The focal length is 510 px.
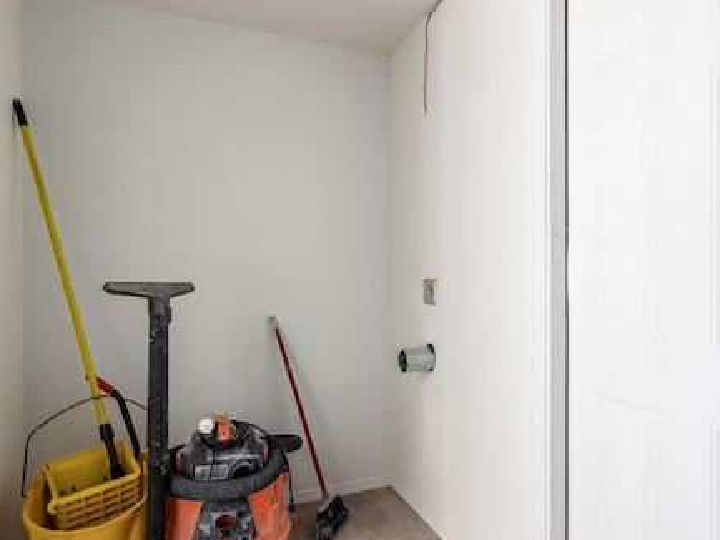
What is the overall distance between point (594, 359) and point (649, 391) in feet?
0.72

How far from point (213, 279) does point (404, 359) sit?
103cm

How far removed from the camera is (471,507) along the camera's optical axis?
6.61 ft

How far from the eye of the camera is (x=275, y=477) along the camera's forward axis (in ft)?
6.42

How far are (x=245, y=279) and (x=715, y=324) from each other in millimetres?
2098

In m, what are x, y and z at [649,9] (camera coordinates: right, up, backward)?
(0.77, 0.69, -1.26)

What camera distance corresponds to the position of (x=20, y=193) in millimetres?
2324

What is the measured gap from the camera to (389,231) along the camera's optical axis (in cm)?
287

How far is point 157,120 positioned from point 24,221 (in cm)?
71

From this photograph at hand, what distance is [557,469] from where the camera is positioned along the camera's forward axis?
156 cm

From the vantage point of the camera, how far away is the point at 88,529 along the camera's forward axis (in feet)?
5.85

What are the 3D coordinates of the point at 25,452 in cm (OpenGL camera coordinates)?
(-132, -73, -220)

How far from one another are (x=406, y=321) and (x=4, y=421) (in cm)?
170

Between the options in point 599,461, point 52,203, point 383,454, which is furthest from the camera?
point 383,454

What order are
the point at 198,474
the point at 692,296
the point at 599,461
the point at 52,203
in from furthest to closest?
the point at 52,203 > the point at 198,474 > the point at 599,461 > the point at 692,296

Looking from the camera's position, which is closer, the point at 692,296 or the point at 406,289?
the point at 692,296

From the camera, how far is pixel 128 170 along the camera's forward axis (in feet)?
8.18

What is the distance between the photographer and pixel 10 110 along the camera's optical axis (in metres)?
2.22

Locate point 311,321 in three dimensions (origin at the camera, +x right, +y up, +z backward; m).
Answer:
(-0.24, -0.28, -2.75)

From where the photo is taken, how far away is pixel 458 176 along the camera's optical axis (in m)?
2.12

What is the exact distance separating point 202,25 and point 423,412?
2185 millimetres

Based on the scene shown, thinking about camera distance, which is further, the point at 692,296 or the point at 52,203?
the point at 52,203
